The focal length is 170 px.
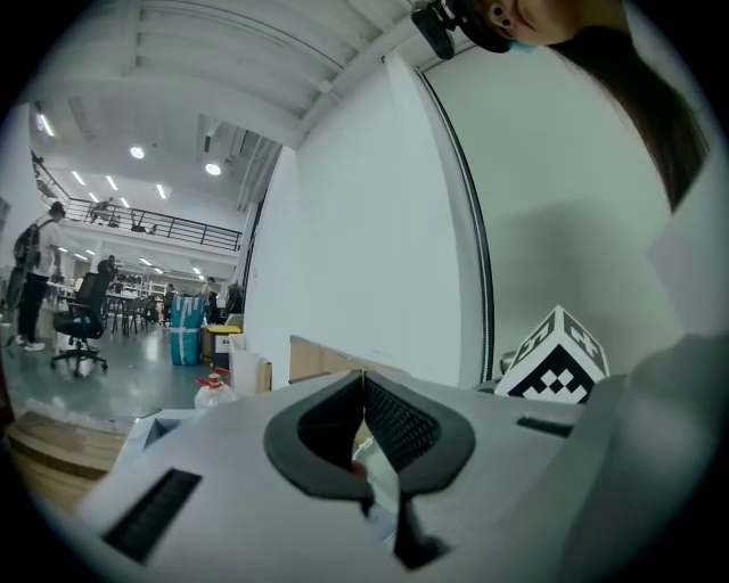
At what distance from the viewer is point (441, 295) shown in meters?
0.280

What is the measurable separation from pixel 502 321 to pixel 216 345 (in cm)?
256.7

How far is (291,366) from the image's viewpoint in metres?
0.698

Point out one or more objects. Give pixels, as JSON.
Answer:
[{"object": "dish", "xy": [382, 477]}]

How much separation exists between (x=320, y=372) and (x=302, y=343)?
175 millimetres

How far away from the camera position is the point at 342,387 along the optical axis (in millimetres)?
86

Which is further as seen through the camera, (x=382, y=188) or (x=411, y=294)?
(x=382, y=188)

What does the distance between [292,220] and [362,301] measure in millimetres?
859

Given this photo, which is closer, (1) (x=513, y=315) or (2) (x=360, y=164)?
(1) (x=513, y=315)

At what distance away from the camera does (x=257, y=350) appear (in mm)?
1265

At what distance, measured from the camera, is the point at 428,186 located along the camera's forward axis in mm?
320

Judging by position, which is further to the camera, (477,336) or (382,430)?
(477,336)

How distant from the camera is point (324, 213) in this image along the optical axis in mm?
682

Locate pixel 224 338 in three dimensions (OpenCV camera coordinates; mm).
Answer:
(-1679, 615, 1720)

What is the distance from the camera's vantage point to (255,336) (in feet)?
4.419

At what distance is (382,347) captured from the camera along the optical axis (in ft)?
1.192

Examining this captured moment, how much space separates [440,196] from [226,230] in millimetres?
7253

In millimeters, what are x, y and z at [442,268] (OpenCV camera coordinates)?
(140, -36, 283)
